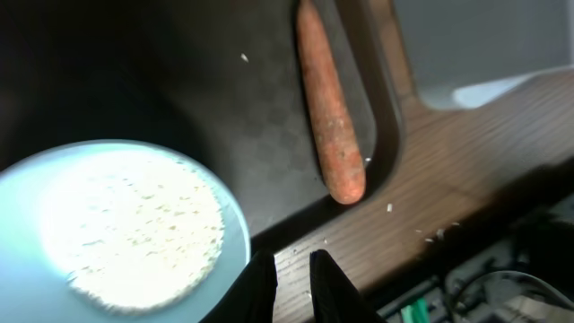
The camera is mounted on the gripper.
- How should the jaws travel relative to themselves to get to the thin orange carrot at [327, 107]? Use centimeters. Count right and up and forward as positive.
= 2.4, 2.4, 10.2
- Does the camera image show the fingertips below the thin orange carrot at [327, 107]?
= yes
